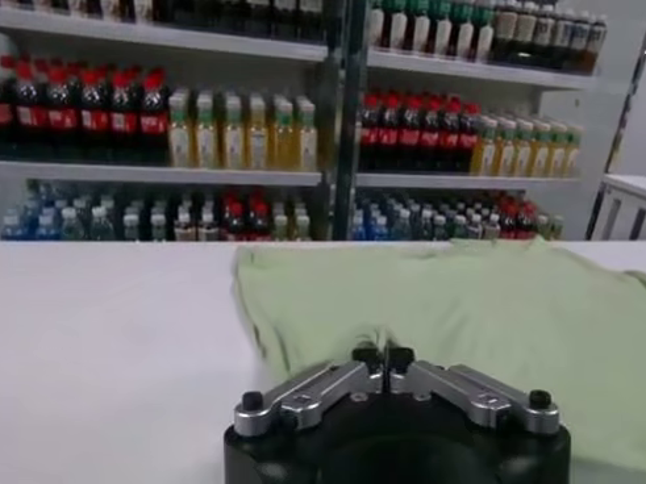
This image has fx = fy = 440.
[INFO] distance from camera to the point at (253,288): 20.2 inches
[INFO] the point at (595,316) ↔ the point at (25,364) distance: 23.3 inches
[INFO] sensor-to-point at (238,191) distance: 59.3 inches
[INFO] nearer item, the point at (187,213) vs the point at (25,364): the point at (25,364)
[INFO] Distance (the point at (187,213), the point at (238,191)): 8.8 inches
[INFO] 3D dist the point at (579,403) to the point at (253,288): 13.8 inches
